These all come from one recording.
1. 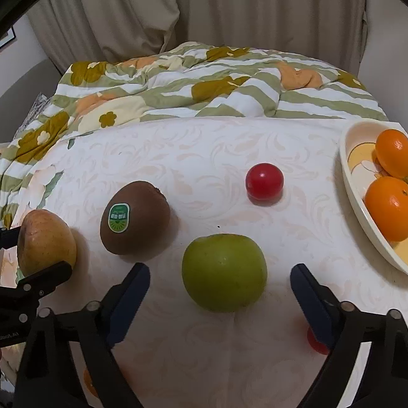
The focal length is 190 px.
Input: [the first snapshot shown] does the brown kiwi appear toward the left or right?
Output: left
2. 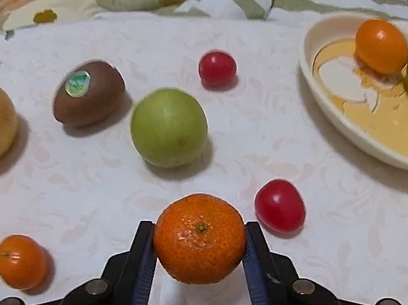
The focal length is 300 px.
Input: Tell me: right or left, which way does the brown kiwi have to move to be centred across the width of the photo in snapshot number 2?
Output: right
